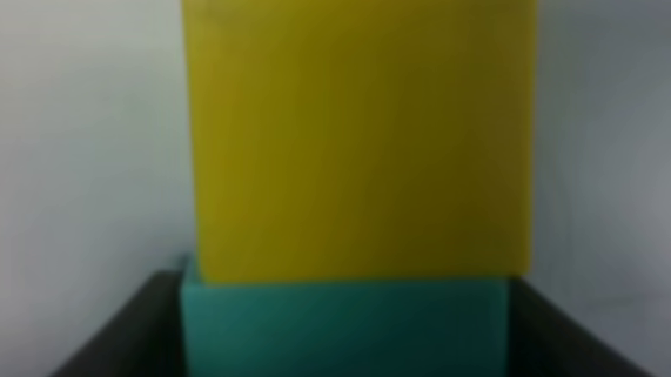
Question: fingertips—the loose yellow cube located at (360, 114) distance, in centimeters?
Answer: 4.3 cm.

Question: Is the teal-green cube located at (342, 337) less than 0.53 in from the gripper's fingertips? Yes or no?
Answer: No.

